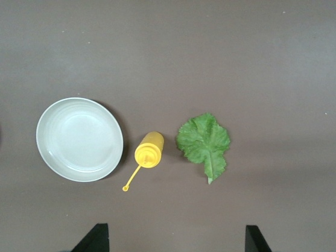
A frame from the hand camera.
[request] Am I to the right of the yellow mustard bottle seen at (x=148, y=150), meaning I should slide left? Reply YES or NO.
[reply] YES
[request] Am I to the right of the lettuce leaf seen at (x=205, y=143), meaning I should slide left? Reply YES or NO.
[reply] NO
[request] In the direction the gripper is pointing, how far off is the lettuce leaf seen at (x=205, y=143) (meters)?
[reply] About 0.375 m, forward only.
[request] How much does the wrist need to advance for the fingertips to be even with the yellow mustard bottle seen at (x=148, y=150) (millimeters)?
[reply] 259 mm along the approach axis.
